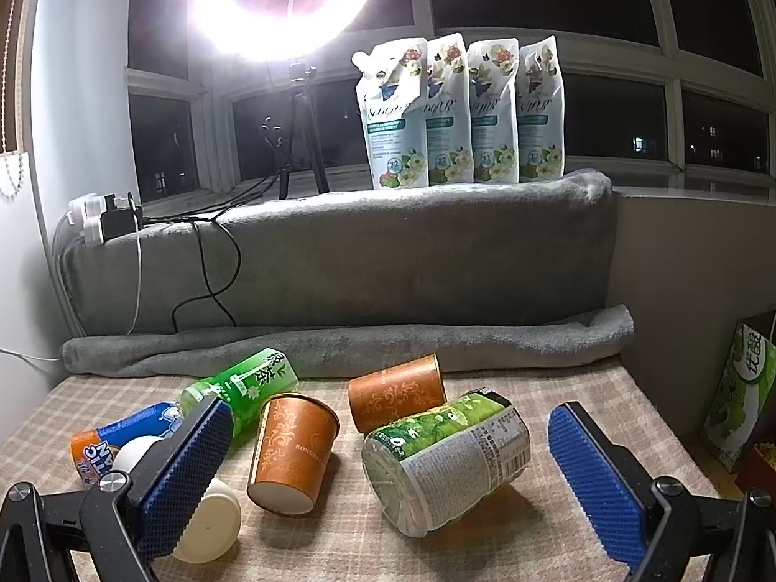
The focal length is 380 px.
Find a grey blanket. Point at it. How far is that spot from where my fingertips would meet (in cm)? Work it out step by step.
Where the fingertips would meet: at (391, 398), depth ≈ 12.9 cm
Grey blanket: at (318, 351), depth ≈ 44.2 cm
Ahead = object depth − fingertip depth = 44.2 − 12.9 = 31.3 cm
Right of the fingertips ≈ -8.3 cm
Down from the fingertips ≈ 3.1 cm
Distance = √(ahead² + right² + down²) = √(31.3² + (-8.3)² + 3.1²) = 32.5 cm
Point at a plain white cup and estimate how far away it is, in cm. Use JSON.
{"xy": [211, 533], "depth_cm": 20.6}
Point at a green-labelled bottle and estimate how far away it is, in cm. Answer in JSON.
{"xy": [266, 373], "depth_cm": 37.7}
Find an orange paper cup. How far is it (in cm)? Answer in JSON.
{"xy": [297, 432], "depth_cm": 27.5}
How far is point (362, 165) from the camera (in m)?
1.188
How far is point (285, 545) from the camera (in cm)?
23.2
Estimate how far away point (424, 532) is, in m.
0.207
